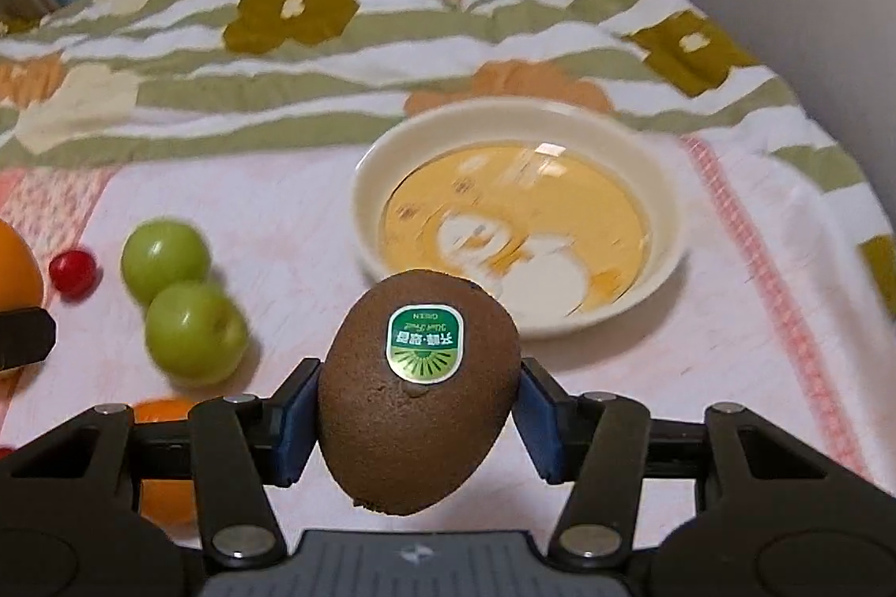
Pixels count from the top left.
Query: If you flipped this picture across its horizontal axis, on which side of the red cherry tomato at pixel (75, 273) would the brown kiwi be: right or left?
Result: right
Query: If the brown kiwi is dragged toward the red cherry tomato at pixel (75, 273), which side of the brown kiwi leads, left or right?
Result: left
Query: If the robot was trying to centre the cream bowl at pixel (660, 219), did its aim overshoot to the left?
Result: yes
Query: Which has less clearance from the photo's bottom edge, the red cherry tomato at pixel (75, 273) or the brown kiwi?
Result: the brown kiwi
Query: Would a camera move just long enough to touch the red cherry tomato at pixel (75, 273) be too short to touch the brown kiwi?
Result: no
Query: If you scatter-plot the objects' pixel coordinates on matplotlib's default y-up axes without inverting them, which of the red cherry tomato at pixel (75, 273) or the brown kiwi is plotted lower?
Result: the red cherry tomato
